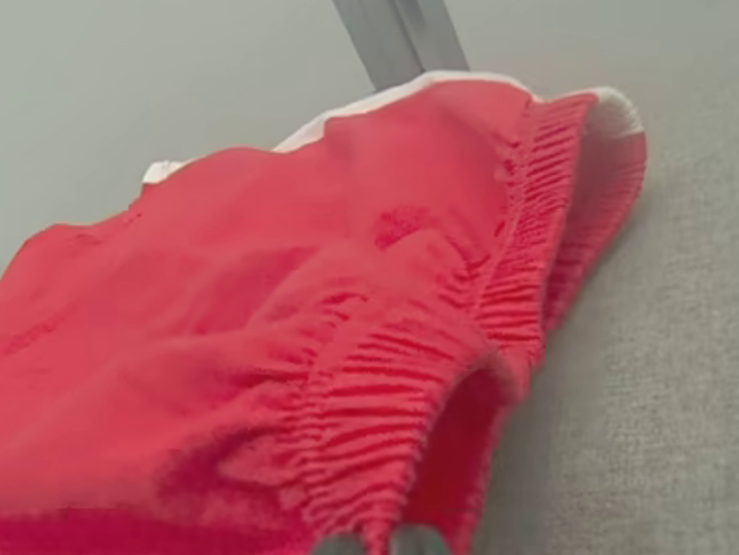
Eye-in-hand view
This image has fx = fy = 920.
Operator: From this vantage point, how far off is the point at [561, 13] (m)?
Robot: Around 0.683 meters.
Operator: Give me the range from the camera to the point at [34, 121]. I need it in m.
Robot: About 0.856 meters from the camera.
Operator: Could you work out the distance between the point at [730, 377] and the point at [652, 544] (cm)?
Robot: It's about 4.3 centimeters.
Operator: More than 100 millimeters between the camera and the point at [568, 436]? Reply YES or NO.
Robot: YES
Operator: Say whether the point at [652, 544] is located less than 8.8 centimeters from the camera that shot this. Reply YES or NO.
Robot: NO
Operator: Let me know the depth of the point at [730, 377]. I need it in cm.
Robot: Around 18.5 centimeters.
